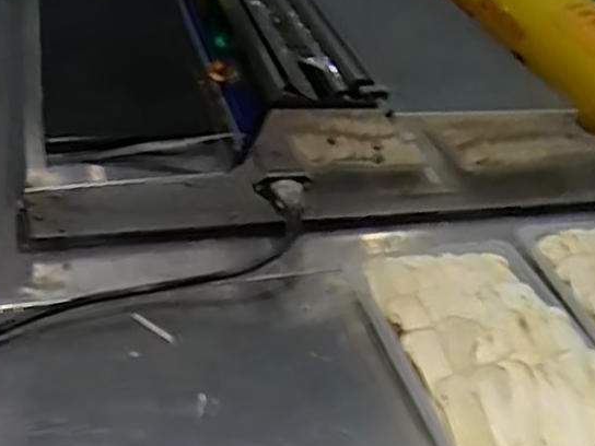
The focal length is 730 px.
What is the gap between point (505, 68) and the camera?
79.3 cm

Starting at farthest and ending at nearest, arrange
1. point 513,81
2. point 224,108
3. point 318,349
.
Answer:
point 513,81 > point 224,108 > point 318,349

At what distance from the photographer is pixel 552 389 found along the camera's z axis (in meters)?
0.457

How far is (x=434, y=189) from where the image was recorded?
2.197 feet

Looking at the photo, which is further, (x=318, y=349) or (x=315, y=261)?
(x=315, y=261)

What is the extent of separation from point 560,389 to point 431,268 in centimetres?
12.9

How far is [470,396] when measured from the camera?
45.0cm

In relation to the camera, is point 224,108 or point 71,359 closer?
point 71,359

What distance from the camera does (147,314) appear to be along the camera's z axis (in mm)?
507

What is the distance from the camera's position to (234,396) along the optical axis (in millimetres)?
464

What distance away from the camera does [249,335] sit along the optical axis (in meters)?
0.502

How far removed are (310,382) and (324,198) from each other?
0.656 ft

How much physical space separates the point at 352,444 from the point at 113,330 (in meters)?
0.174

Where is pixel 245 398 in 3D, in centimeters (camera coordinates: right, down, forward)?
(-3.2, 11.0, 46.5)

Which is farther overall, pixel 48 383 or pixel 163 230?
pixel 163 230

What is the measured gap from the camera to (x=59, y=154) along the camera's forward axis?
0.529 meters

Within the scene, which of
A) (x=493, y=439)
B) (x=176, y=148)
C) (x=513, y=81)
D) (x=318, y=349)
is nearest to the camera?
(x=493, y=439)

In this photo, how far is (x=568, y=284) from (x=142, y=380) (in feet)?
1.066

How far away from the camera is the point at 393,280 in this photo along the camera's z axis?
20.68 inches

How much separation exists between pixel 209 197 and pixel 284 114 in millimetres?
86

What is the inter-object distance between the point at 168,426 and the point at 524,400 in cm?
21.7

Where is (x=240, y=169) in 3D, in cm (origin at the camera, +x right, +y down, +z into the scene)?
(-4.3, -4.0, 54.6)

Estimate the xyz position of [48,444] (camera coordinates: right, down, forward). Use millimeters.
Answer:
(-139, 124, 421)
